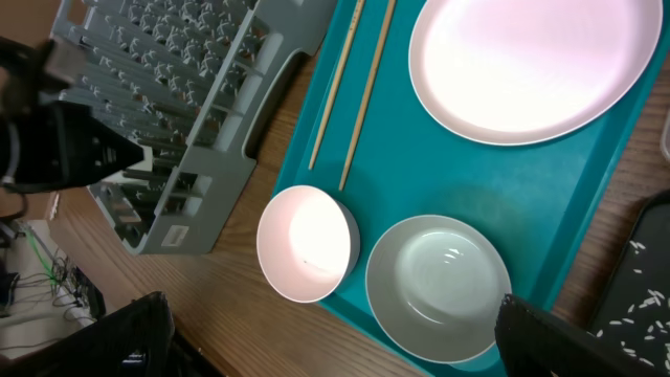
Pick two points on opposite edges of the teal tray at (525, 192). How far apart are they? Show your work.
True size ≈ 30.7 cm
Edge pixels: (310, 86), (593, 213)
Size in pixels = √((593 − 310)² + (213 − 86)²) = 310 px
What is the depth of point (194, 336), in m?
0.494
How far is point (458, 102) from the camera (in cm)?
32.9
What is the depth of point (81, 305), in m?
2.078
